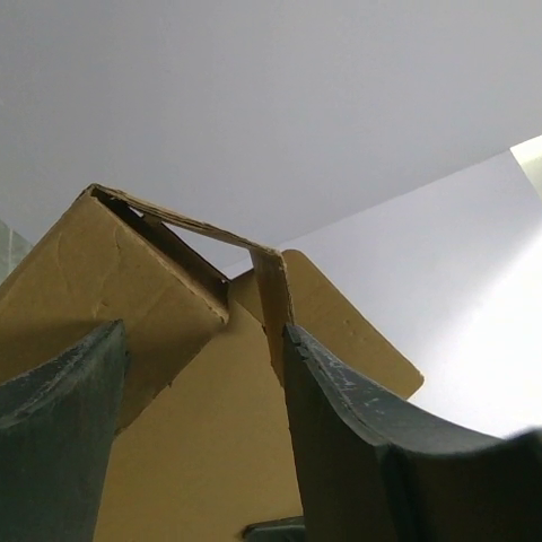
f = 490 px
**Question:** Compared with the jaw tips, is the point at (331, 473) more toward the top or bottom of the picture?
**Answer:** bottom

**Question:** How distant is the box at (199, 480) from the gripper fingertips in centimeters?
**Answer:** 26.4

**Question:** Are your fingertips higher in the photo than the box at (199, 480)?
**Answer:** yes

